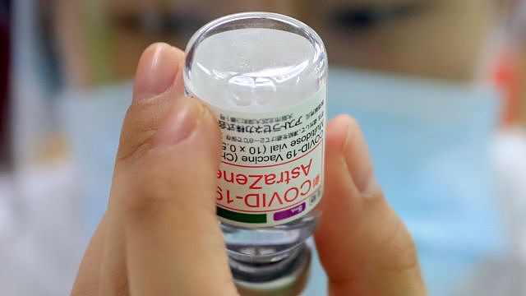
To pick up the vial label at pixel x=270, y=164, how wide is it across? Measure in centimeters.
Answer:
2.1 centimeters
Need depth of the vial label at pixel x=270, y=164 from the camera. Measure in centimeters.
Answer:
17.6 centimeters
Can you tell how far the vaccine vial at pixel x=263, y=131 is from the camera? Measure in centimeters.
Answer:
17.3 centimeters
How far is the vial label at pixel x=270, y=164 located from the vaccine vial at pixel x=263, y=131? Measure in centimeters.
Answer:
0.6 centimeters
